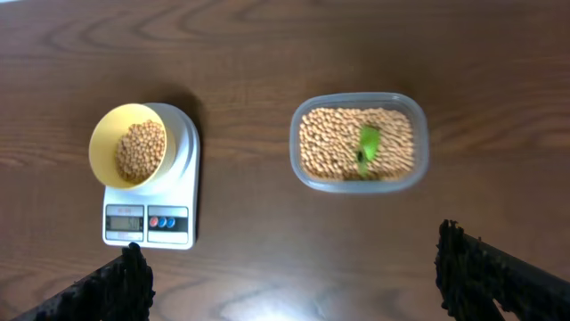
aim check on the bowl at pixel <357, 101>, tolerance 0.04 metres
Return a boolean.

false

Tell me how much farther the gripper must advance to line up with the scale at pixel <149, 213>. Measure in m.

Along where the gripper points, the separation between its tips and the scale at pixel <149, 213> is 0.290 metres.

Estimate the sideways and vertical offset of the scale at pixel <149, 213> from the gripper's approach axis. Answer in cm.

Aligning the claw with the scale at pixel <149, 213> in the end effector's frame takes 20.4 centimetres left and 18.6 centimetres down.

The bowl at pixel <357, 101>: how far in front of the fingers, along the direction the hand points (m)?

Looking down the gripper's axis, the fingertips are behind the bowl at pixel <357, 101> by 0.288 metres.

